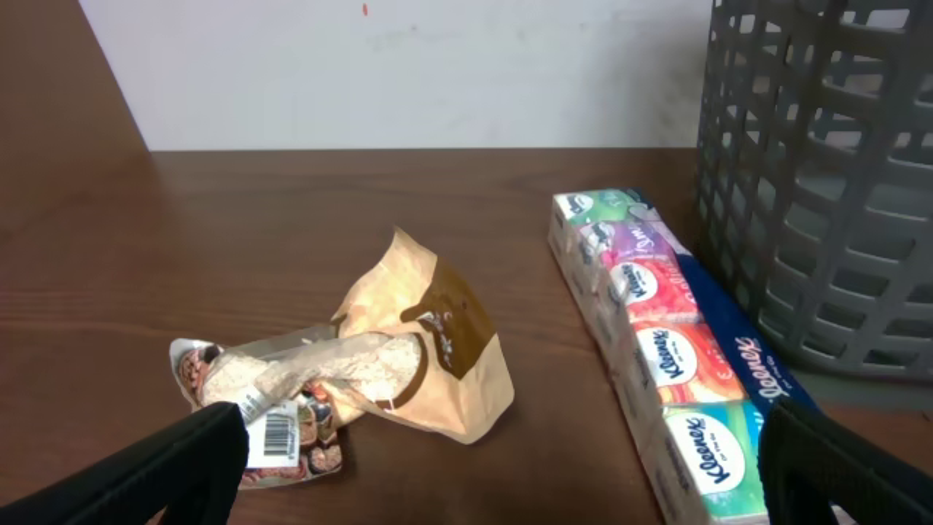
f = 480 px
### does the crumpled tan packet near (365, 363) fall within 30 cm of gripper tips
Options: No | Yes
Yes

